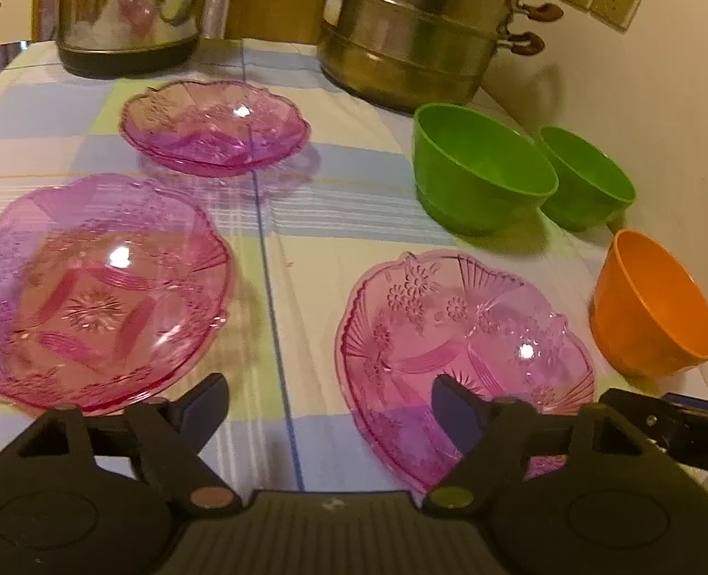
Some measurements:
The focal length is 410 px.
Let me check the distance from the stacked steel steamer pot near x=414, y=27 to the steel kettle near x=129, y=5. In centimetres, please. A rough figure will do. Approximately 35 cm.
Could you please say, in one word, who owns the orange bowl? Unknown
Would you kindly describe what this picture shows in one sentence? A dark gripper is in front of three pink patterned see-through dishes, two green bowls and an orange bowl on a checked cloth, with shiny metal cookware behind them.
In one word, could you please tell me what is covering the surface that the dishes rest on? Tablecloth
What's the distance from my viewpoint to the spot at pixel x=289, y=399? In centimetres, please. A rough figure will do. Approximately 23 cm.
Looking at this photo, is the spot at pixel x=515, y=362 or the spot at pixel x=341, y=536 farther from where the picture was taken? The spot at pixel x=515, y=362.
